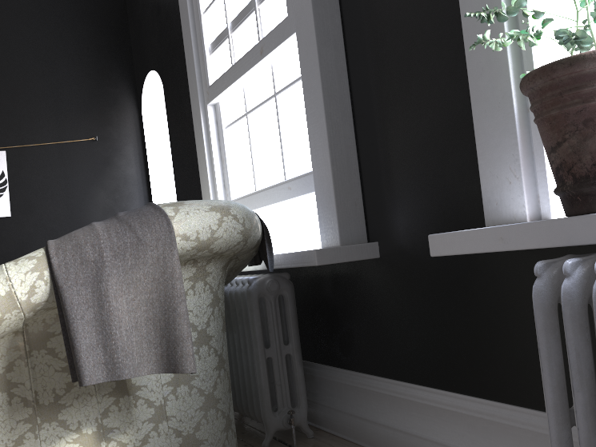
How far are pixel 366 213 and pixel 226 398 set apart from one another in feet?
3.22

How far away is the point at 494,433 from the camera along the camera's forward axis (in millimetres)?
2363

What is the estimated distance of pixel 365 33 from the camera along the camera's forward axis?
293cm

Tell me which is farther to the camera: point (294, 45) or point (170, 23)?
point (170, 23)

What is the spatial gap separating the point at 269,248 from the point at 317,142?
1.76 feet

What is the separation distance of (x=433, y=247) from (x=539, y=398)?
1.93 feet

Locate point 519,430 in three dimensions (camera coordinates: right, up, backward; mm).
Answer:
(708, -662, -2251)

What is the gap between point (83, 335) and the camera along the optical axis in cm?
208

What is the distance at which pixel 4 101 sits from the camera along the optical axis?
6.16 m

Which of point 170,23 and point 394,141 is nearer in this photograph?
point 394,141

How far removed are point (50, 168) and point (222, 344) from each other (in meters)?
4.14

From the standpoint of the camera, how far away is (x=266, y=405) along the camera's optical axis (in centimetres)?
332

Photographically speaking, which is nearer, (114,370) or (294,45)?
(114,370)

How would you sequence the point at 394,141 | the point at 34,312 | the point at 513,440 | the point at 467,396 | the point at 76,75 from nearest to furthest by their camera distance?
the point at 34,312 < the point at 513,440 < the point at 467,396 < the point at 394,141 < the point at 76,75

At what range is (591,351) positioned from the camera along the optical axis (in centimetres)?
154

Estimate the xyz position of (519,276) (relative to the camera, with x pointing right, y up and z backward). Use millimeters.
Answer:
(693, -166, -2229)

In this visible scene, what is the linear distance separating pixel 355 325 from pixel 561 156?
1.73 m

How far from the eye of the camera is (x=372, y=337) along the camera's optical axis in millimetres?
3093

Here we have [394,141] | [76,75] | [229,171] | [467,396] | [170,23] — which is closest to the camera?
[467,396]

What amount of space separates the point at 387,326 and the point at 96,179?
418cm

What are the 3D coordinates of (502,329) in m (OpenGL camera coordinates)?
(0.67, -0.35, -2.32)

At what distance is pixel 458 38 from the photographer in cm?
241

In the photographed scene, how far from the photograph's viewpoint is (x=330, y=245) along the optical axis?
3.08 m
